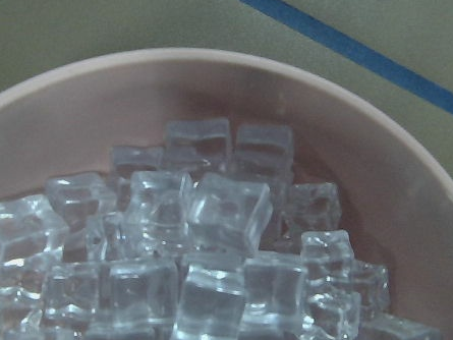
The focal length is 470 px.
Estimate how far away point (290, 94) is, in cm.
14.6
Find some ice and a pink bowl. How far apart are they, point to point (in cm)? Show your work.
Ice: pixel (228, 216), depth ≈ 16.5 cm
Pink bowl: pixel (54, 124), depth ≈ 15.0 cm
Offset in the image plane ≈ 6.4 cm
Depth offset = 16.5 - 15.0 = 1.5 cm
Distance = sqrt(offset in the image plane^2 + depth offset^2) = sqrt(6.4^2 + 1.5^2) = 6.6 cm
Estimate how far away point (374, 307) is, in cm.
18.3
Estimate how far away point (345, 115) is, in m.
0.145
